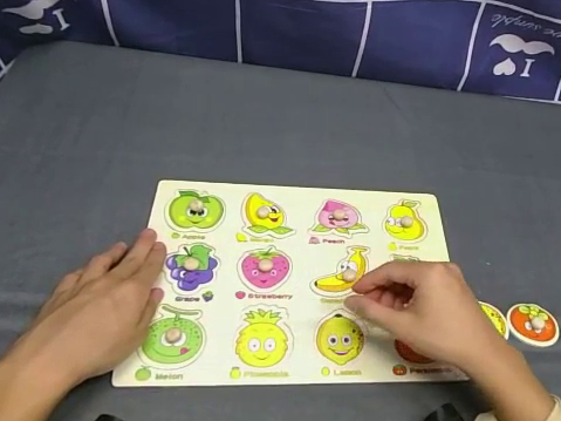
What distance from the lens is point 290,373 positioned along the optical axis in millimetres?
465

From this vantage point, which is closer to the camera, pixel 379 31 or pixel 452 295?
pixel 452 295

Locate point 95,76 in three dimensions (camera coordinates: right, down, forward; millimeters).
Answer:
(-216, -178, 677)

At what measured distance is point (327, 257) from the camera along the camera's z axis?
53.5 centimetres

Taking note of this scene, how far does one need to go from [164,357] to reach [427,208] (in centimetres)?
30.5

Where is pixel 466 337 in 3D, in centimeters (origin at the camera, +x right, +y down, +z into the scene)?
(13.4, 10.2, 38.1)

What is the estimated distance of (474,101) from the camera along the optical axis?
28.08 inches

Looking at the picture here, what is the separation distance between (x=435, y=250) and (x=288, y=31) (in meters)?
0.339

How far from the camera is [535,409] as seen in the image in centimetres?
36.4

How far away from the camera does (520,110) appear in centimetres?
71.0

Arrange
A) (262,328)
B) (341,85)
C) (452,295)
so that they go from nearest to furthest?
(452,295)
(262,328)
(341,85)

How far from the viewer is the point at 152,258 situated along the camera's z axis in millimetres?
510

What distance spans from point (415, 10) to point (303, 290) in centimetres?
40.3

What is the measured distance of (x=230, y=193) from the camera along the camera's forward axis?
0.576m

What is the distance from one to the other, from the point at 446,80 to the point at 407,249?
0.314 metres

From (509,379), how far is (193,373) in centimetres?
24.9

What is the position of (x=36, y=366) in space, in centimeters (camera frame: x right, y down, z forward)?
(-15.4, 11.0, 38.8)

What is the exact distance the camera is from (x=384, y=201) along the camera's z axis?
1.903 ft

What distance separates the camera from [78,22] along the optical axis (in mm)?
687

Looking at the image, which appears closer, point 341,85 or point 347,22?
point 347,22

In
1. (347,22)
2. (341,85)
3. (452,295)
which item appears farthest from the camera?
(341,85)

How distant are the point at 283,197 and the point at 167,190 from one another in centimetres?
11.7
